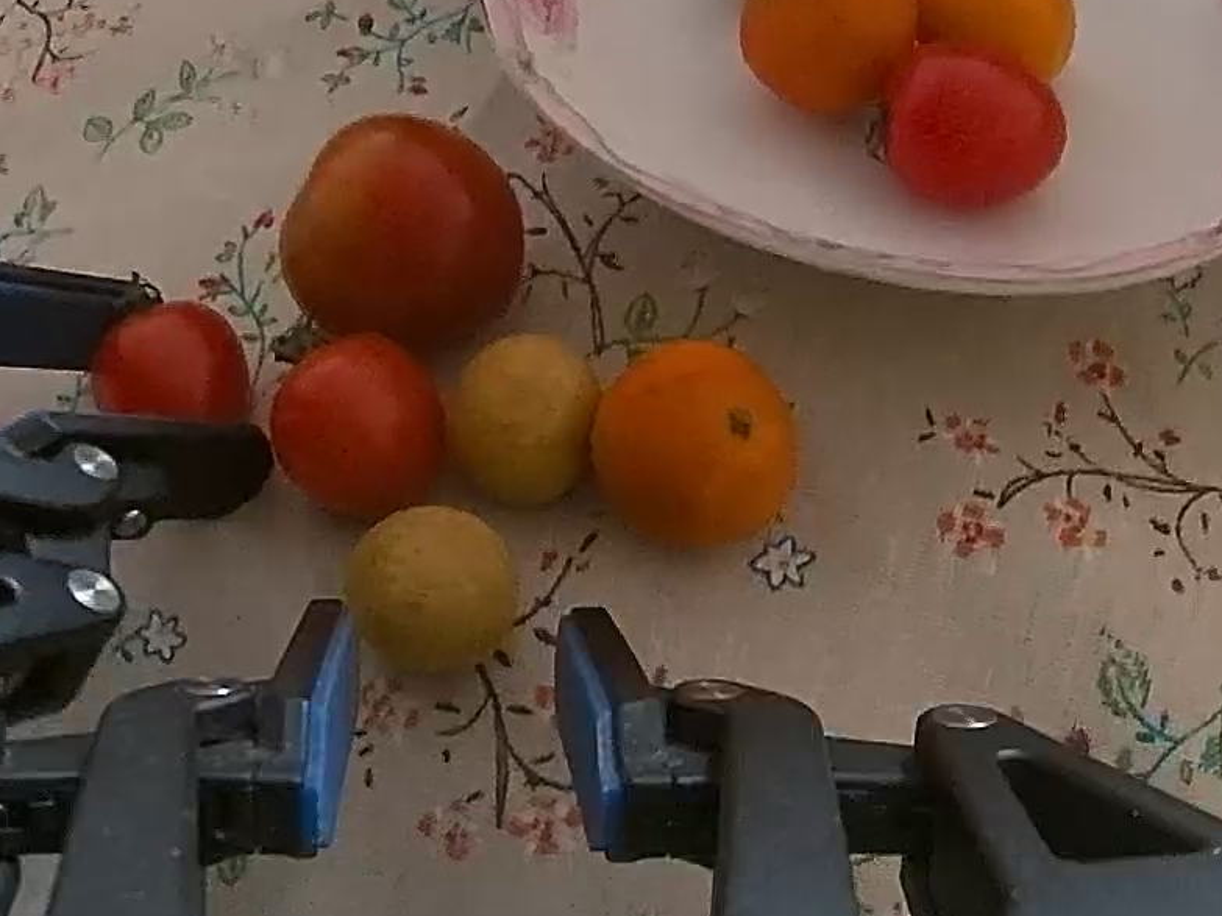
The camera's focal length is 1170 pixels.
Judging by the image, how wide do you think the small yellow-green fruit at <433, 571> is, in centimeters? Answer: 2.6
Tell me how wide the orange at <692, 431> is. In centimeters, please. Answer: 3.2
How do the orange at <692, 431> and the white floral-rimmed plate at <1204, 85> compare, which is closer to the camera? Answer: orange
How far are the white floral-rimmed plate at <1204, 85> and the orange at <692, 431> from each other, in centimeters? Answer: 14.4
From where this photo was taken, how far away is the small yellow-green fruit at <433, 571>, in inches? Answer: 6.7
